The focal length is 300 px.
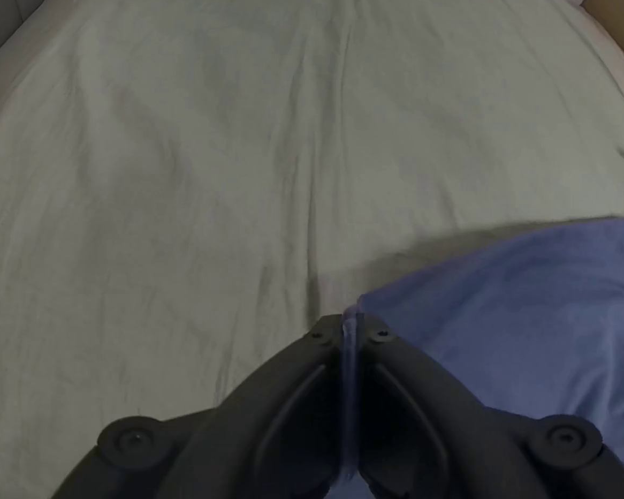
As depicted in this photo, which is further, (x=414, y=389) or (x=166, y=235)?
(x=166, y=235)

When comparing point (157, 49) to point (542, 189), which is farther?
point (157, 49)

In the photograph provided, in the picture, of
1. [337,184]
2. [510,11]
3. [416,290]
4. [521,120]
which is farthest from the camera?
[510,11]

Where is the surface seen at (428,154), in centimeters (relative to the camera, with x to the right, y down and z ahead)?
(8.4, -6.7, 20.1)

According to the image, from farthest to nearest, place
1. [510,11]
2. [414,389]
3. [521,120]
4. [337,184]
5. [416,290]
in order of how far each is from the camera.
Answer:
[510,11], [521,120], [337,184], [416,290], [414,389]

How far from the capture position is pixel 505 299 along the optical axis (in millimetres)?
160

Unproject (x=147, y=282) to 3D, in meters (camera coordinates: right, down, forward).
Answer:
(-0.095, 0.022, 0.163)

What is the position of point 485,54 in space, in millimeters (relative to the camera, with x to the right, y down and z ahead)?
(196, -216, 256)

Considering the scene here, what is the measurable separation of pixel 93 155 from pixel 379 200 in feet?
0.701

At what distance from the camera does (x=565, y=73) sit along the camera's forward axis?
0.268 m

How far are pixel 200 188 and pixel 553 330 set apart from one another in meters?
0.246

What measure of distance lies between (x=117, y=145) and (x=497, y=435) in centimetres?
25.8

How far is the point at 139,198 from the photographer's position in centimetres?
17.9

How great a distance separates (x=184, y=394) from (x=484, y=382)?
16.1cm

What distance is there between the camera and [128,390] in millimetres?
142

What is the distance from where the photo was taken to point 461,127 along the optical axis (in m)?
0.212

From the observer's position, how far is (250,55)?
0.748ft

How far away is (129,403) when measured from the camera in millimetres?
140

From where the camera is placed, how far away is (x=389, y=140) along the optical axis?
20.3 cm

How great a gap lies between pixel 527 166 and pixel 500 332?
14.5 centimetres

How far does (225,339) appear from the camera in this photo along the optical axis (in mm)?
156

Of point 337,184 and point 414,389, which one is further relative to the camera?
point 337,184

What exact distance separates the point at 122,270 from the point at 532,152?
0.325 meters
